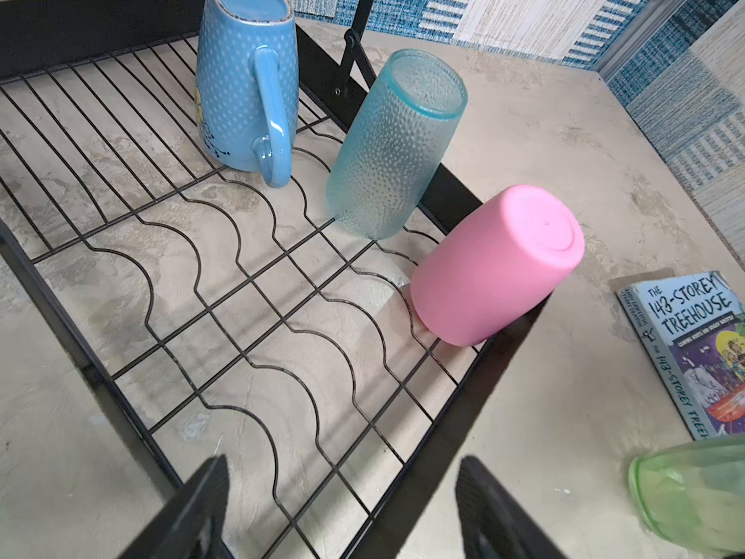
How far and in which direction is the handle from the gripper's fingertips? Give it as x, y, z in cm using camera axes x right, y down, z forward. (-4.9, -13.7, 14.4)
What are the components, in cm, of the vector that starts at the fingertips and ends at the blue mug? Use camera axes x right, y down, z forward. (-6.8, -17.0, 14.4)
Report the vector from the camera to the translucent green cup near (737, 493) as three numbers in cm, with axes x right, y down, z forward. (25.5, 12.9, 22.2)
